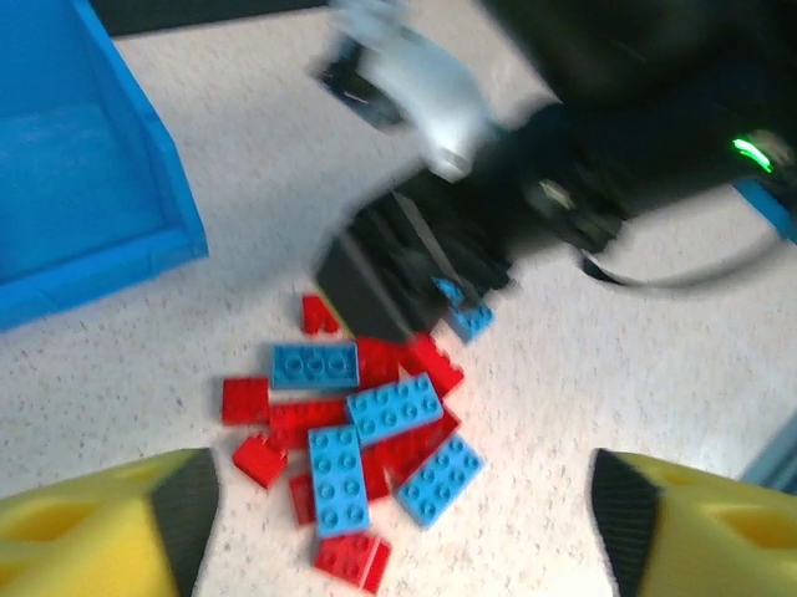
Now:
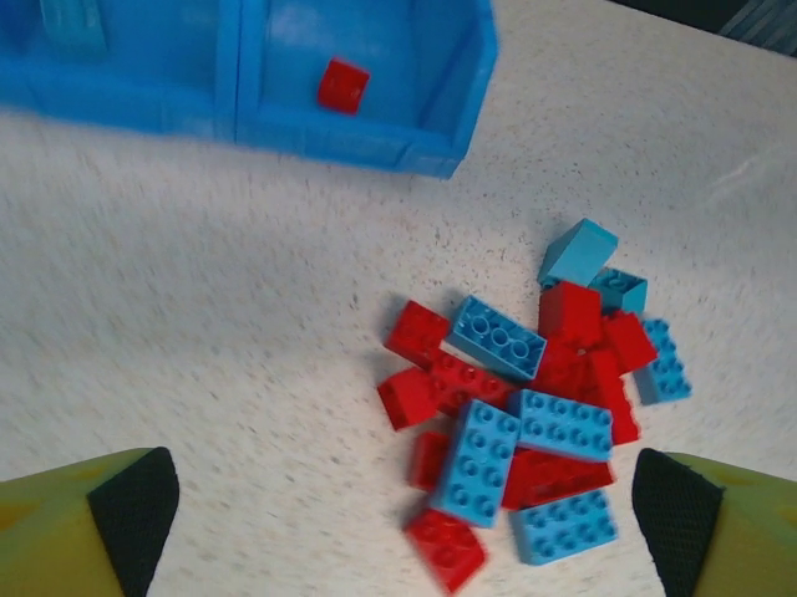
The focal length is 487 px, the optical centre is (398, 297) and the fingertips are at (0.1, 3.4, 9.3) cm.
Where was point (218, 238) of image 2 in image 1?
[18, 424]
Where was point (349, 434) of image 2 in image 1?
[228, 519]
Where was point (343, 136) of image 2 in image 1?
[83, 278]
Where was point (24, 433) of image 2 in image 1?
out of view
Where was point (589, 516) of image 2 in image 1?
[453, 462]
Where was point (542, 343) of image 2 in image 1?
[353, 348]
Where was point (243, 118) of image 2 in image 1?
out of view
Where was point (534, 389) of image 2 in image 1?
[364, 389]
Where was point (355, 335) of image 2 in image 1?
[194, 433]
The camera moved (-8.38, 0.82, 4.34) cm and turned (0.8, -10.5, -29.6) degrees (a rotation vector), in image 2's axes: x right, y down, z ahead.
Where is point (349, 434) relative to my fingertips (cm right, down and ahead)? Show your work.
Match in image 1: (228, 519)
Lens distortion: small
With the camera's turn undone = (228, 519) rotated by (-0.8, 10.5, 29.6) degrees = (237, 428)
Shift in x = 237 - 349 = -112 px
Pixels from centre = 237 - 398 = -161 px
Depth = (focal length * move right - pixels from centre * move ahead) / shift = (487 * (-8.38) - (-161) * 4.34) / (-112) = (-4081.06 - (-698.74)) / (-112) = -3382.32 / (-112) = 30.2 cm
Right of the camera = (x - centre x) * depth / focal length = (349 - 398) * 30.2 / 487 = -3.0 cm
Down from the camera = (y - centre y) * depth / focal length = (434 - 297) * 30.2 / 487 = 8.5 cm
Offset = (right, down, depth) - fingertips = (-3.0, 8.5, 30.2) - (0.1, 3.4, 9.3) = (-3.1, 5.1, 20.9) cm
Between the fingers? no
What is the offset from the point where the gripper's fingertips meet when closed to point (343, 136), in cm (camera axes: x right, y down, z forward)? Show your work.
Match in image 1: (83, 278)
Lens distortion: small
With the camera's turn undone = (83, 278) rotated by (-0.8, 10.5, 29.6) degrees = (237, 168)
Shift in x = 237 - 343 = -106 px
Pixels from centre = 237 - 398 = -161 px
Depth = (focal length * move right - pixels from centre * move ahead) / shift = (487 * (-8.38) - (-161) * 4.34) / (-106) = (-4081.06 - (-698.74)) / (-106) = -3382.32 / (-106) = 31.9 cm
Right of the camera: about -3.6 cm
Down from the camera: about -10.7 cm
Offset = (right, down, depth) - fingertips = (-3.6, -10.7, 31.9) - (0.1, 3.4, 9.3) = (-3.7, -14.1, 22.6) cm
Between the fingers? no
